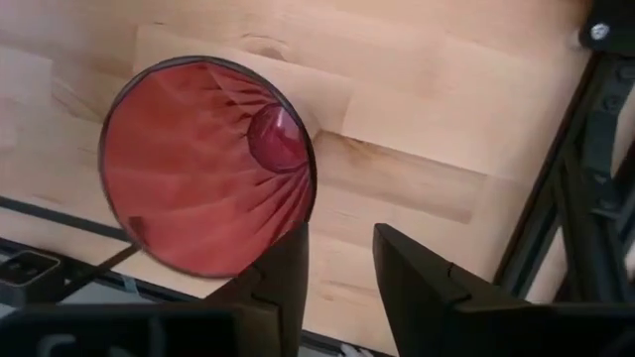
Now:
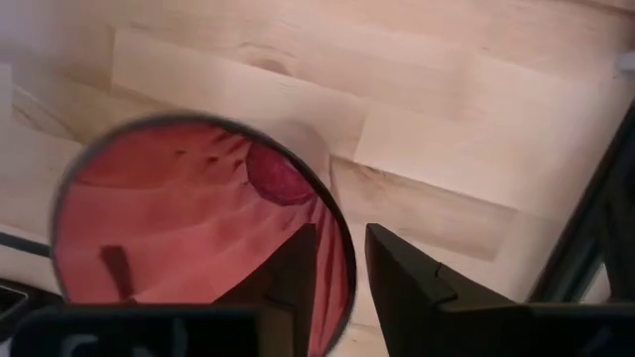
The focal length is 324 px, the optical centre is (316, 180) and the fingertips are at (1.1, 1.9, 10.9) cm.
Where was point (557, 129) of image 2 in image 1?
[518, 101]
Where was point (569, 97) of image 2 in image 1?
[527, 72]
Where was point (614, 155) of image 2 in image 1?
[569, 121]
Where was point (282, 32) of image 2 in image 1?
[277, 23]
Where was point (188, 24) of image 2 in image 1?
[197, 18]
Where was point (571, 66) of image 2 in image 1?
[527, 45]
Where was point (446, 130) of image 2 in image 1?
[421, 105]
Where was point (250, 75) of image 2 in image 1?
[250, 62]
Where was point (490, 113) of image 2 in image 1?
[458, 89]
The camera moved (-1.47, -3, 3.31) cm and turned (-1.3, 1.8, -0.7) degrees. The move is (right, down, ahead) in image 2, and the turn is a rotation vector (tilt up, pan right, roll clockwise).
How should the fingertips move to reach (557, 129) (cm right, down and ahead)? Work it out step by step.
In image 1: (518, 101)
Lens distortion: small
Corrected for the turn = (518, 101) rotated by (1.3, -1.8, 0.7) degrees = (506, 97)
Shift in x = 506 - 557 = -51 px
Pixels from centre = 506 - 316 = 190 px
Depth = (focal length × move right - pixels from centre × move ahead) / shift = (324 × (-1.47) - 190 × 3.31) / (-51) = (-476.28 - 628.9) / (-51) = -1105.18 / (-51) = 21.7 cm
Right of the camera ≈ 16.4 cm
Down from the camera ≈ -3.5 cm
Offset = (right, down, depth) - fingertips = (16.4, -3.5, 21.7) - (1.1, 1.9, 10.9) = (15.3, -5.4, 10.8) cm
Between the fingers? no
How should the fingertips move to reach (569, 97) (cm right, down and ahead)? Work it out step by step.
In image 1: (527, 72)
Lens distortion: small
Corrected for the turn = (527, 72) rotated by (1.3, -1.8, 0.7) degrees = (516, 68)
Shift in x = 516 - 569 = -53 px
Pixels from centre = 516 - 316 = 200 px
Depth = (focal length × move right - pixels from centre × move ahead) / shift = (324 × (-1.47) - 200 × 3.31) / (-53) = (-476.28 - 662) / (-53) = -1138.28 / (-53) = 21.5 cm
Right of the camera ≈ 17.0 cm
Down from the camera ≈ -5.6 cm
Offset = (right, down, depth) - fingertips = (17.0, -5.6, 21.5) - (1.1, 1.9, 10.9) = (15.9, -7.5, 10.6) cm
Between the fingers? no
